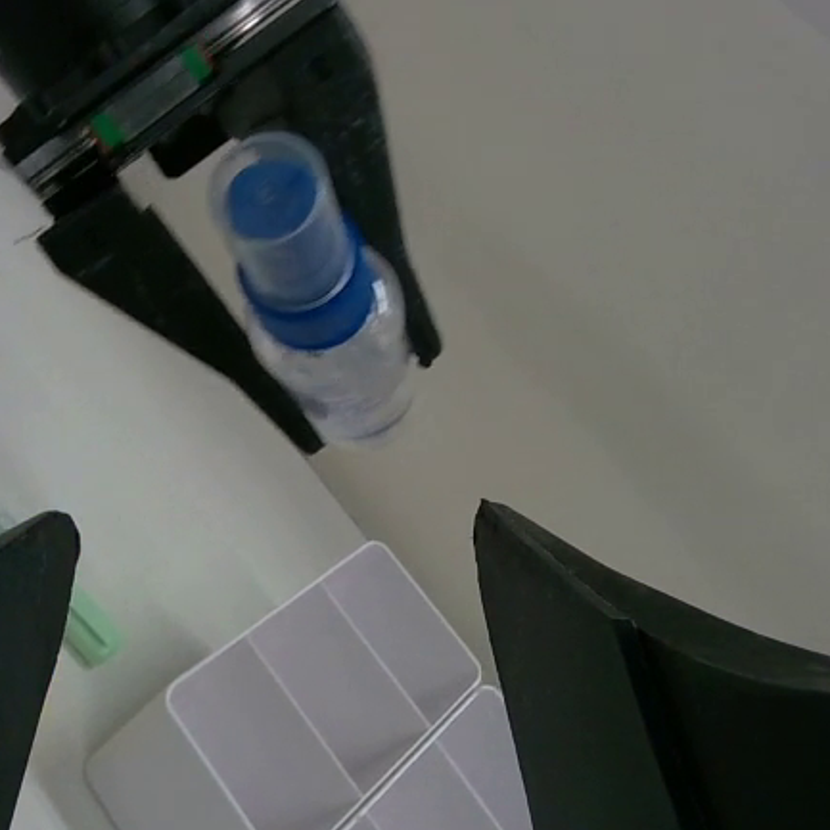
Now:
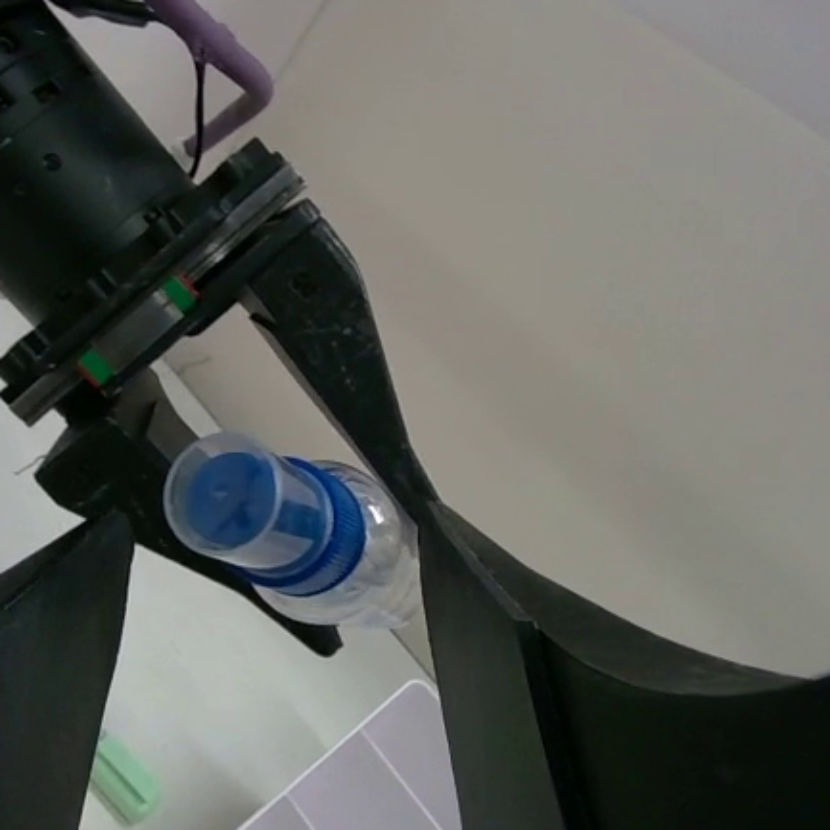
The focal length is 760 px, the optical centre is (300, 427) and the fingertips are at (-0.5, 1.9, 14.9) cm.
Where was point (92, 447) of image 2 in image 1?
[97, 218]
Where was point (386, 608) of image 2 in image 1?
[370, 403]
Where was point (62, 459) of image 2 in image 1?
[65, 227]
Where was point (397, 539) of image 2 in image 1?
[396, 338]
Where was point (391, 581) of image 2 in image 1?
[381, 375]
